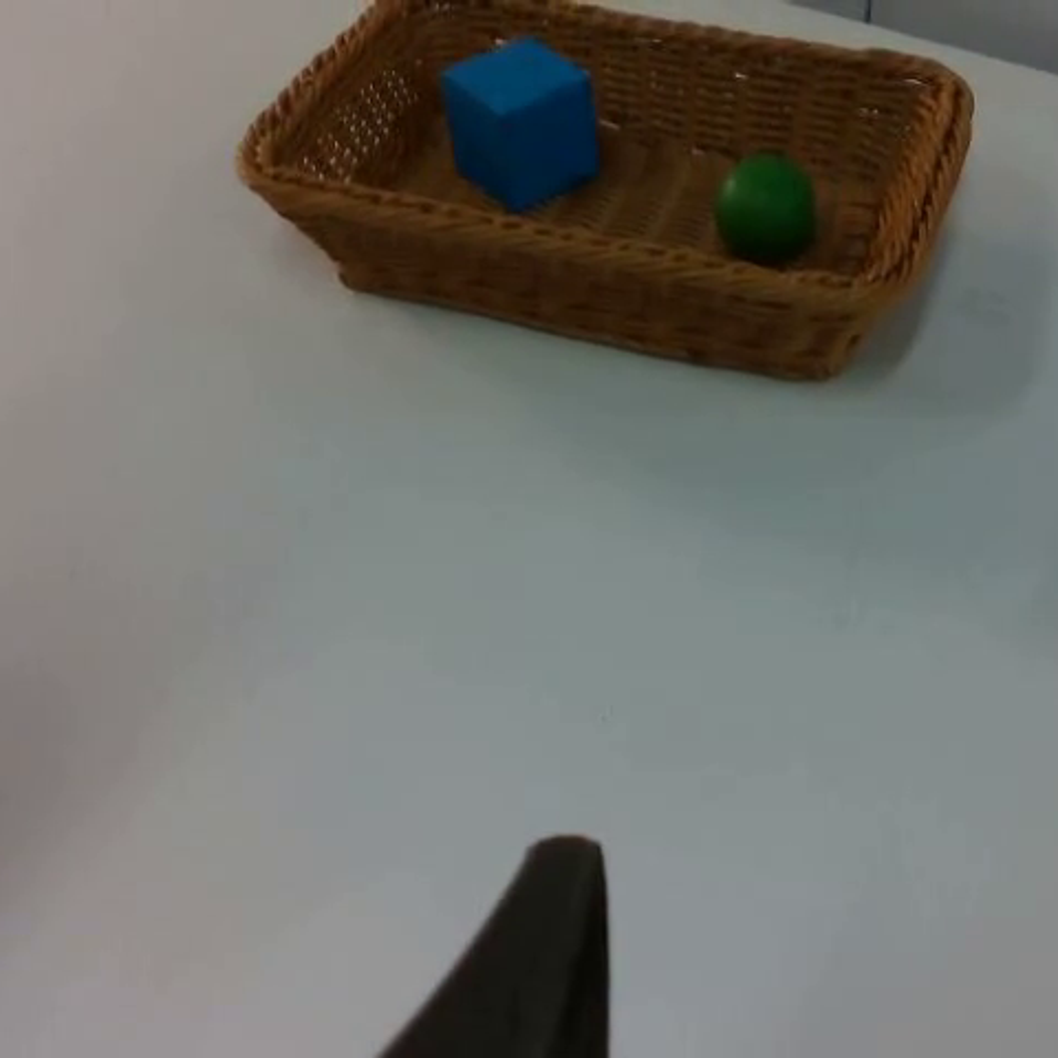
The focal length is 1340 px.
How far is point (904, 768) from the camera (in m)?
0.448
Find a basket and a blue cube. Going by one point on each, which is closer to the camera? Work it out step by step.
Basket: pixel (618, 263), depth ~ 52.5 cm
Blue cube: pixel (521, 111), depth ~ 59.9 cm
Depths: 52.5 < 59.9
Closer to the camera: basket
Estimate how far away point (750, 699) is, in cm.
46.7
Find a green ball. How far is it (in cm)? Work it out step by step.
Position in the image: (765, 208)
Edges: (715, 209), (814, 209)
Apparent span = 814 - 715 = 99 px
Actual span ~ 4.3 cm
Depth = focal length * actual span / apparent span = 1340 * 4.3 / 99 = 58.2 cm
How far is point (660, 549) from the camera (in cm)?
51.4
